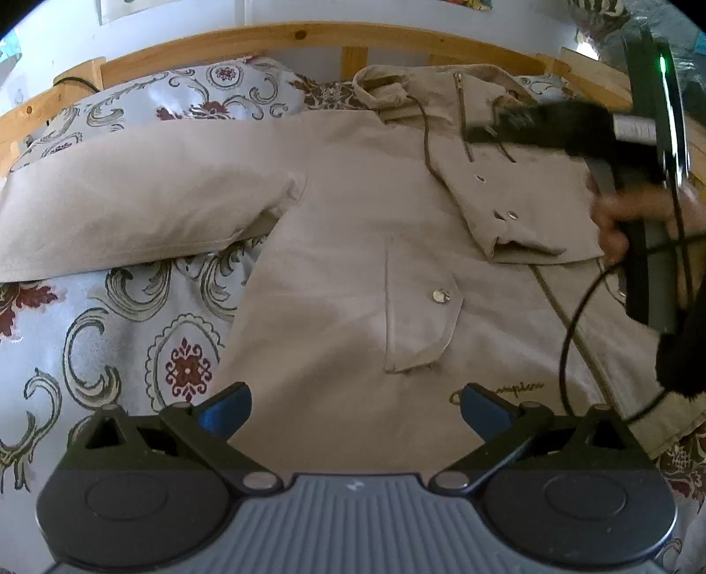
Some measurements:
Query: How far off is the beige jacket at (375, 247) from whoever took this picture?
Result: Looks like 12.0 inches.
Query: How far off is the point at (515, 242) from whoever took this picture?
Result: Looks like 13.0 inches.
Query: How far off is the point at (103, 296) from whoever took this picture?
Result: Looks like 7.6 inches.
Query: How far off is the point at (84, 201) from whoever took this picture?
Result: Looks like 8.9 inches.
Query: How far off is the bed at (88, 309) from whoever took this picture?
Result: Looks like 7.0 inches.
